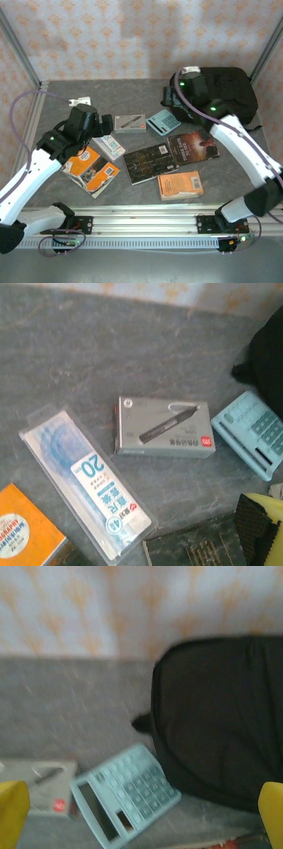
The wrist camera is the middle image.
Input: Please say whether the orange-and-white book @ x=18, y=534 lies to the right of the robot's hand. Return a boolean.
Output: False
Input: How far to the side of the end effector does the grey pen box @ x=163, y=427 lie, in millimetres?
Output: 76 mm right.
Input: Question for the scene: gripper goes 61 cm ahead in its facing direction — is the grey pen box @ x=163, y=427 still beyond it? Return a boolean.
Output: False
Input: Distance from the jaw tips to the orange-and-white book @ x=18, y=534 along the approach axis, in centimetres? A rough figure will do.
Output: 14 cm.
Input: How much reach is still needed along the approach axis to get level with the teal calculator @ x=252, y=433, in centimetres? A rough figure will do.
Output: 29 cm.
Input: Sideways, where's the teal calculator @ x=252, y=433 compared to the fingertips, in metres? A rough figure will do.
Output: 0.23 m right.
